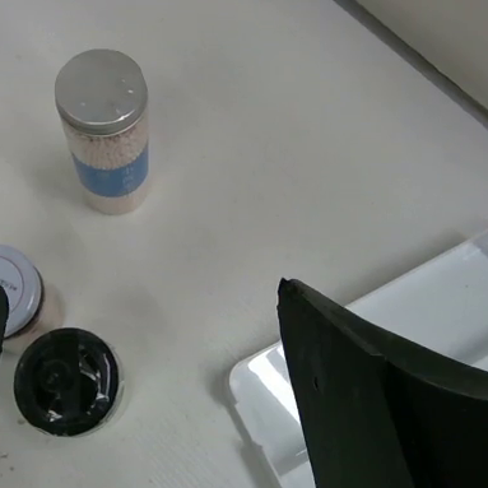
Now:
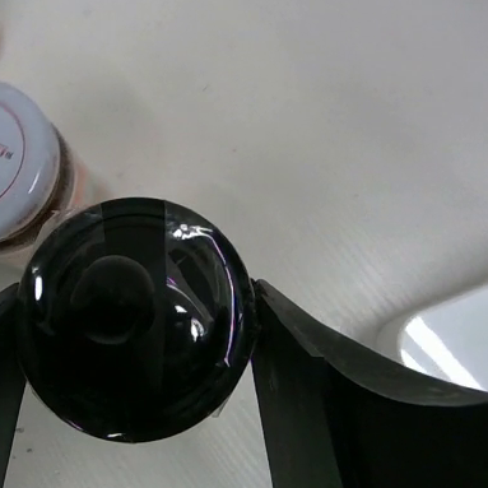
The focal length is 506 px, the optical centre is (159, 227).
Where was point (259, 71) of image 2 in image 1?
[151, 215]
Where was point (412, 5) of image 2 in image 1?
[240, 175]
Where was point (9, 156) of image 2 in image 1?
[14, 289]
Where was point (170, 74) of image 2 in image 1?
[96, 216]
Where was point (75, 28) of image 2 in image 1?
[32, 184]
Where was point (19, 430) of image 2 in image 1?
[5, 455]
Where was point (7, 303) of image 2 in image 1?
on the gripper
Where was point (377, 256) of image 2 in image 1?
[224, 329]
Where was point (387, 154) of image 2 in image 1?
[228, 267]
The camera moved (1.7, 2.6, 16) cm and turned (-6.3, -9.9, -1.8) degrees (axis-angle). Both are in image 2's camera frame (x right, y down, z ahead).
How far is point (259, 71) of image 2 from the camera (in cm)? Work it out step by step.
Same point in image 1: (151, 215)
Lens distortion: small
Corrected for the turn = (151, 215) rotated by (6.3, 9.9, 1.8) degrees = (241, 159)
Disparity in y = 159 - 71 = 88 px
Pixels from centre = 159 - 227 = -68 px
Depth = (focal length * move down - pixels from centre * move ahead) / disparity = (506 * 2.6 - (-68) * 16) / 88 = (1315.6 - (-1088)) / 88 = 2403.6 / 88 = 27.3 cm
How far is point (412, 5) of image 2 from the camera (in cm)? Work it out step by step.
Same point in image 1: (240, 175)
Lens distortion: small
Corrected for the turn = (240, 175) rotated by (6.3, 9.9, 1.8) degrees = (338, 118)
Disparity in y = 118 - 5 = 113 px
Pixels from centre = 118 - 227 = -109 px
Depth = (focal length * move down - pixels from centre * move ahead) / disparity = (506 * 2.6 - (-109) * 16) / 113 = (1315.6 - (-1744)) / 113 = 3059.6 / 113 = 27.1 cm
